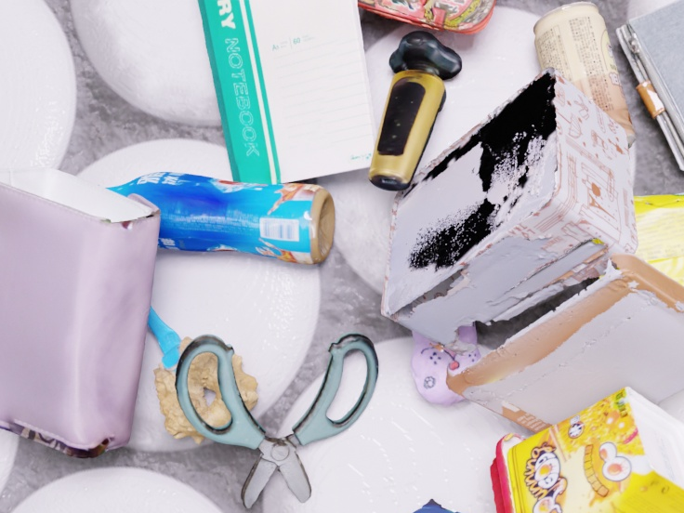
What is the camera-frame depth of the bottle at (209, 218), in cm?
70.8
